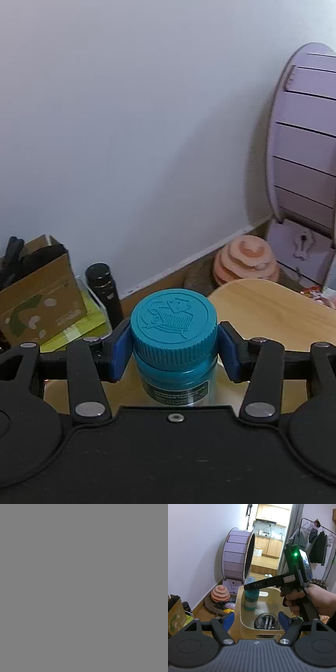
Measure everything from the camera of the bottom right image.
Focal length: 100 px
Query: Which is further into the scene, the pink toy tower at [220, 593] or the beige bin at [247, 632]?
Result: The pink toy tower, it's more distant.
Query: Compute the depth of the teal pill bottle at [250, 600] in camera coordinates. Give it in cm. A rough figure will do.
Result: The camera is 31 cm from the teal pill bottle at [250, 600].
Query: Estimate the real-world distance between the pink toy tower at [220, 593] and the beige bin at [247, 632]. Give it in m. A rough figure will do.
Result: My estimate is 0.85 m.
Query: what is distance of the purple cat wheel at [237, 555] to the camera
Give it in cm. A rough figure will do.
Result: The purple cat wheel at [237, 555] sits about 99 cm away.
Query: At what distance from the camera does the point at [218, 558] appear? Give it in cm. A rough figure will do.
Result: About 116 cm.
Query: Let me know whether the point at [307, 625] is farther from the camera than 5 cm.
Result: Yep.
